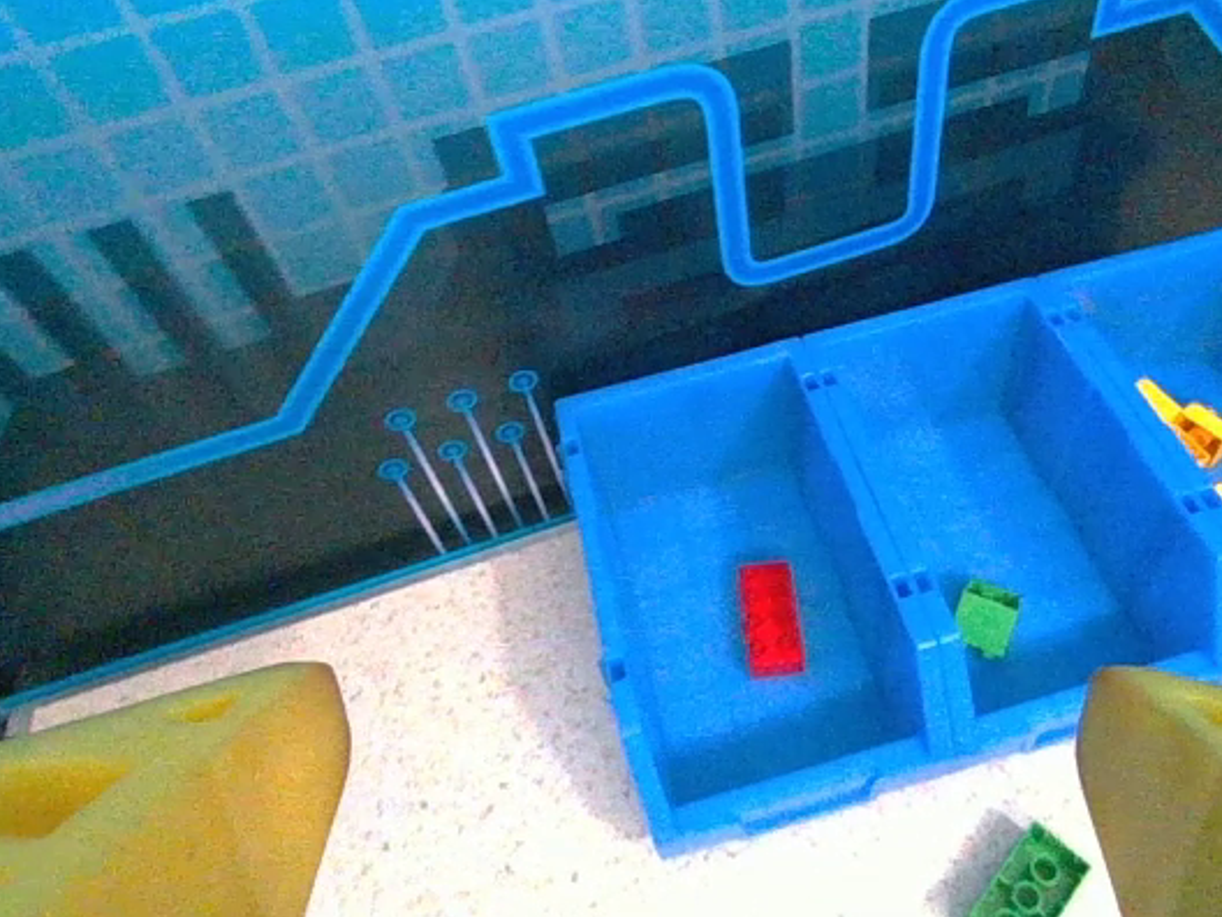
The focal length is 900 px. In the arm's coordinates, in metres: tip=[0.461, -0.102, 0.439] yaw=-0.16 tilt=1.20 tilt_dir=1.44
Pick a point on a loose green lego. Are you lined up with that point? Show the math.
Loose green lego: pixel (1024, 888)
Where the gripper would land if lowered vertically: below the image
Error right in the image ~ 0.123 m
Error up in the image ~ 0.073 m
Image right, in the arm's axes = (cos(yaw), sin(yaw)) = (cos(-0.16), sin(-0.16)) = (0.987, -0.159)
Image up, in the arm's axes = (-sin(yaw), cos(yaw)) = (0.159, 0.987)
Move = error right * image right + error up * image up = 0.123 * (0.987, -0.159) + 0.073 * (0.159, 0.987) = (0.133, 0.052) m
Goal = tip + move = (0.461, -0.102) + (0.133, 0.052) = (0.594, -0.050) m
Length of the move = sqrt(0.133**2 + 0.052**2) = 0.143 m
Lined up (within 0.02 m)? 0.143 >= 0.02, so no
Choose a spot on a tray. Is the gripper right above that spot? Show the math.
Tray: pixel (788, 797)
Where the gripper would land if lowered vertically: below the image
Error right in the image ~ 0.012 m
Error up in the image ~ 0.104 m
Image right, in the arm's axes = (cos(yaw), sin(yaw)) = (cos(-0.16), sin(-0.16)) = (0.987, -0.159)
Image up, in the arm's axes = (-sin(yaw), cos(yaw)) = (0.159, 0.987)
Move = error right * image right + error up * image up = 0.012 * (0.987, -0.159) + 0.104 * (0.159, 0.987) = (0.028, 0.101) m
Goal = tip + move = (0.461, -0.102) + (0.028, 0.101) = (0.489, -0.001) m
Length of the move = sqrt(0.028**2 + 0.101**2) = 0.105 m
Lined up (within 0.02 m)? 0.105 >= 0.02, so no
